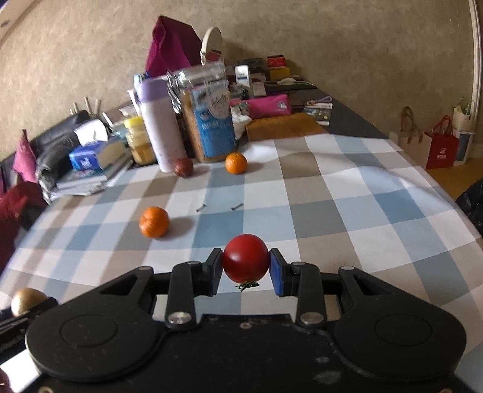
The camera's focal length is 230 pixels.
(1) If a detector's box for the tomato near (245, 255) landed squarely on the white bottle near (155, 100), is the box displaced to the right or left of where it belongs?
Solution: left
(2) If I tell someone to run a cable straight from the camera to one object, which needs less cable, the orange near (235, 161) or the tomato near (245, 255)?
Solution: the tomato
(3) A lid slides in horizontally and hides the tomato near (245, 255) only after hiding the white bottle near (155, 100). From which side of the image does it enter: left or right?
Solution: left
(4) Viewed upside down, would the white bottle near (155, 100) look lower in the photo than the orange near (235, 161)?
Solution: yes
